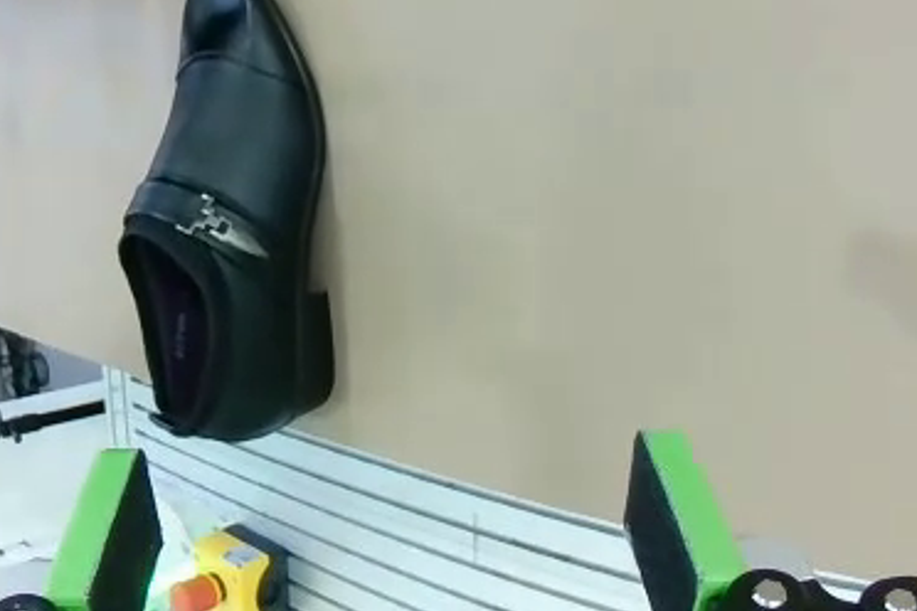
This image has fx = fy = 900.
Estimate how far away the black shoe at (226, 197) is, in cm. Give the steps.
Real size ≈ 10.1 cm
Opposite edges: (132, 202), (316, 194)
Size in the image = sqrt((316 - 132)^2 + (202 - 194)^2) = 184 px
Distance = focal length * real size / size in the image = 900 * 10.1 / 184 = 49.4 cm
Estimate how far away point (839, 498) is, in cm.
31.6
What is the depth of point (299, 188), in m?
0.48
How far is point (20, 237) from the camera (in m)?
0.78
